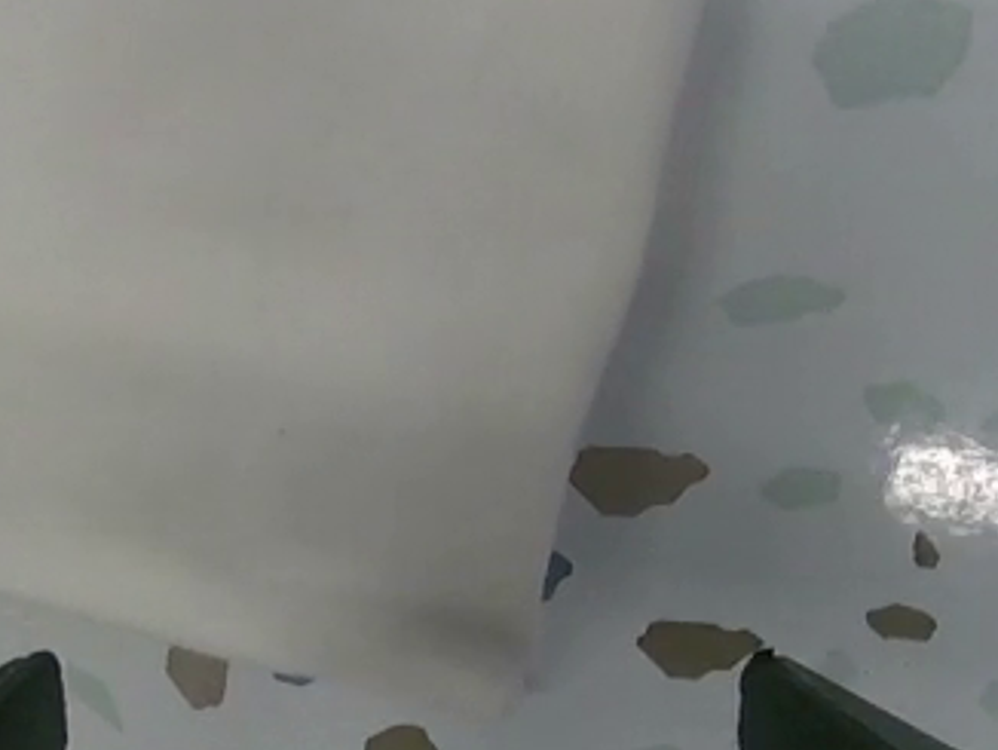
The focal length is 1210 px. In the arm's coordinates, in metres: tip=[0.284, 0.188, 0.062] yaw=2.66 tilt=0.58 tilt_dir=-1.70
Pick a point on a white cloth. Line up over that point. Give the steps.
White cloth: at (90, 200)
Where the gripper would land: (473, 547)
Offset right in the picture ~ -0.061 m
Offset up in the picture ~ 0.055 m
Picture right, in the arm's axes = (cos(yaw), sin(yaw)) = (cos(2.66), sin(2.66)) = (-0.886, 0.463)
Picture up, in the arm's axes = (-sin(yaw), cos(yaw)) = (-0.463, -0.886)
Move = offset right * picture right + offset up * picture up = -0.061 * (-0.886, 0.463) + 0.055 * (-0.463, -0.886) = (0.029, -0.077) m
Goal = tip + move = (0.284, 0.188) + (0.029, -0.077) = (0.313, 0.111) m
Length of the move = sqrt(0.029**2 + (-0.077)**2) = 0.082 m
Lined up already (within 0.02 m)? 0.082 >= 0.02, so no
